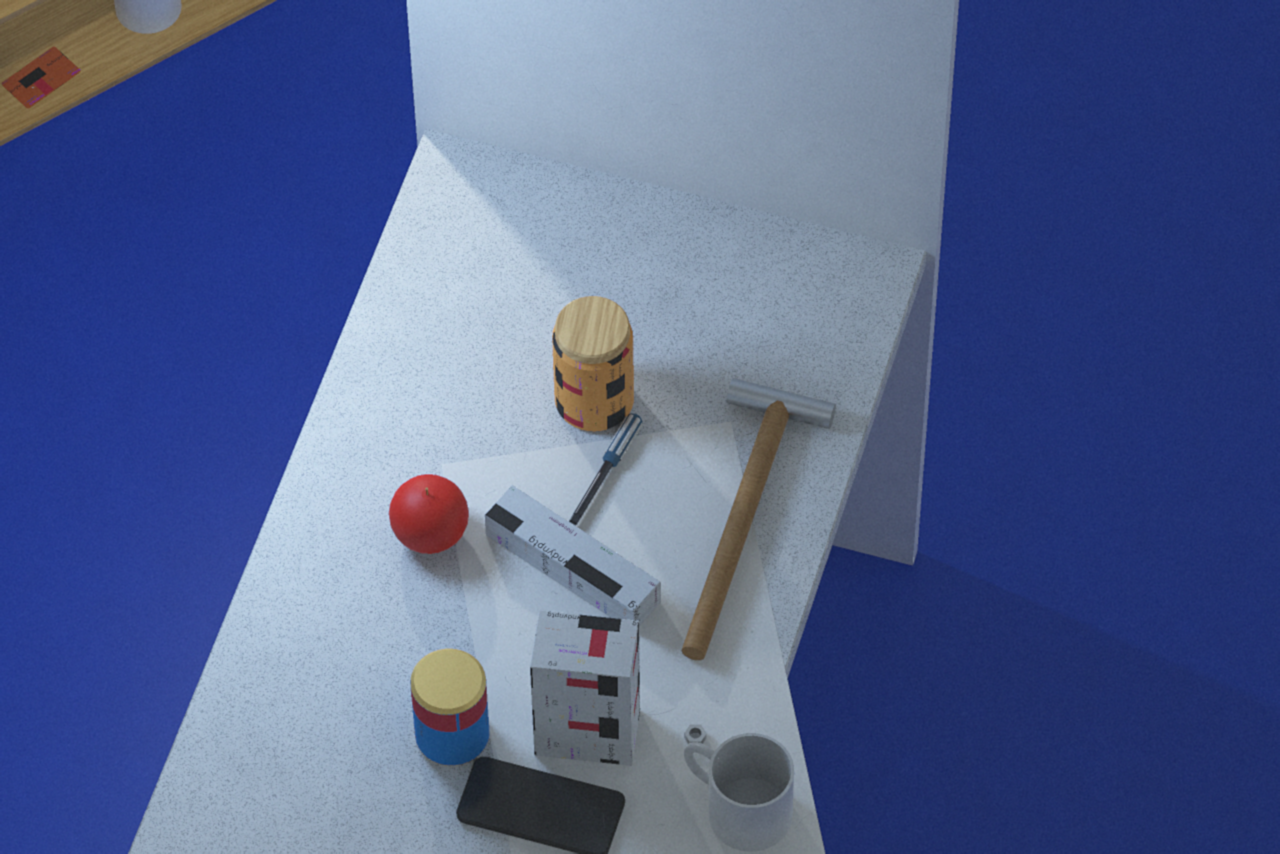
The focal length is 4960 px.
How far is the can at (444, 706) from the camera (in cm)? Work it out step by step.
Real span ≈ 7.3 cm
Endpoints: (412, 709), (487, 704)
Span in the image = √((487 - 412)² + (709 - 704)²) = 75 px
Distance from the camera = focal length · real span / span in the image = 4960 · 7.3 / 75 = 482.8 cm
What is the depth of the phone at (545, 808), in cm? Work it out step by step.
Real span ≈ 15.4 cm
Endpoints: (465, 787), (616, 827)
Span in the image = √((616 - 465)² + (827 - 787)²) = 156 px
Distance from the camera = focal length · real span / span in the image = 4960 · 15.4 / 156 = 489.6 cm
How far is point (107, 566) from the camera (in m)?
5.755
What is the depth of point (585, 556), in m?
4.971
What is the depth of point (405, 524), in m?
4.972
